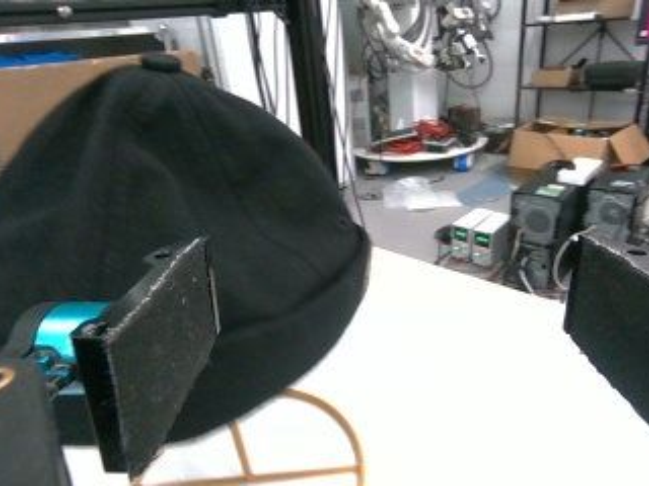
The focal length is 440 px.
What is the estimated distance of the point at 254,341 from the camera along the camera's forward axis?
0.493 ft

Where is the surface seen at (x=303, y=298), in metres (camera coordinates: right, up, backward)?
(-0.008, -0.022, -0.172)

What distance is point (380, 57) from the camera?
2867mm

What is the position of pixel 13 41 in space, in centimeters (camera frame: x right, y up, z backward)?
(-107.8, 70.1, -157.0)

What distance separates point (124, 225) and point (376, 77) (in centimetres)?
308.4

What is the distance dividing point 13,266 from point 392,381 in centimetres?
28.7

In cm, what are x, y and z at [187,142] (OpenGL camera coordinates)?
(-5.4, 4.0, -17.7)

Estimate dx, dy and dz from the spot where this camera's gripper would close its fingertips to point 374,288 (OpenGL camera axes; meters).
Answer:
(0.043, -0.046, -0.390)

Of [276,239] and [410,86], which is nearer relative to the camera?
[276,239]

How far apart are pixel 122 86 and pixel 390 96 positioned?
3.025 meters

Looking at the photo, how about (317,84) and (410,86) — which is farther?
(410,86)

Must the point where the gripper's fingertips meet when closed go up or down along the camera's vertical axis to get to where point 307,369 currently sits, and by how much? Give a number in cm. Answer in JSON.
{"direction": "down", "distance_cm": 4.2}

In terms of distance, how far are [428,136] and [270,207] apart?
2.870 m

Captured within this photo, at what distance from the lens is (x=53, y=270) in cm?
15.7

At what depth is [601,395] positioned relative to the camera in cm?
32.7

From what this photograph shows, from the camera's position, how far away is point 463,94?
3296 mm

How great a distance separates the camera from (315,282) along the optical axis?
18.0cm

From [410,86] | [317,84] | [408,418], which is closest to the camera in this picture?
[408,418]

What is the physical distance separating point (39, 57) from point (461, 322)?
1.775 meters

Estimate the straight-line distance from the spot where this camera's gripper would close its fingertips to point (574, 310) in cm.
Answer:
4.8

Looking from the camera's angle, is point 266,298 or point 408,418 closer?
point 266,298

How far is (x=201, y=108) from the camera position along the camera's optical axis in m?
0.182

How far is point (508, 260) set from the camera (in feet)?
5.200

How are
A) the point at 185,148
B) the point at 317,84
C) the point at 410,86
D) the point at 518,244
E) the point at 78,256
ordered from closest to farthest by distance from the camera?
the point at 78,256, the point at 185,148, the point at 317,84, the point at 518,244, the point at 410,86

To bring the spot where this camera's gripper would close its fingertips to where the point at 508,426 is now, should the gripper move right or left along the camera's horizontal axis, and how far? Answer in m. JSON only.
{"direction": "right", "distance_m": 0.119}

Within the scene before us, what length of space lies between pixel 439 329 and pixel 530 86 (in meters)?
2.903

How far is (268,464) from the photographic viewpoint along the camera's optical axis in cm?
30.9
